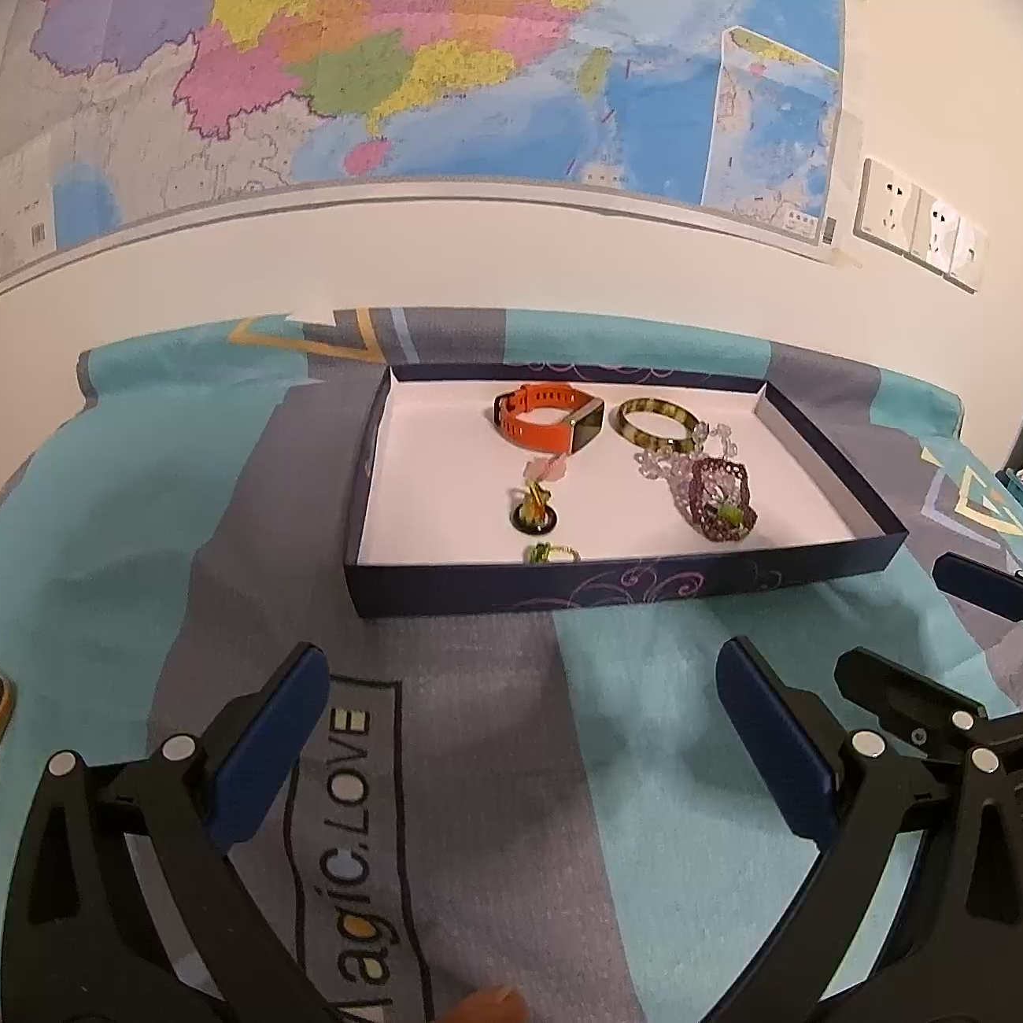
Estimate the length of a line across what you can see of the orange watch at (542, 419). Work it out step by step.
Real size ≈ 6.8 cm
Edge pixels: (493, 419), (603, 419)
Size in pixels = 603 − 493 = 110 px
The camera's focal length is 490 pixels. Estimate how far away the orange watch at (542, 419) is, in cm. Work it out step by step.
Depth = focal length × real size / size in pixels = 490 × 6.8 / 110 = 30.3 cm
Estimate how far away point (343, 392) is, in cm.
33.2
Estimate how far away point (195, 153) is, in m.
0.253
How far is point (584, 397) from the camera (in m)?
0.318
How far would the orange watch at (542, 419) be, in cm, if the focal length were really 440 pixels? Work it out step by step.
Depth = focal length × real size / size in pixels = 440 × 6.8 / 110 = 27.2 cm
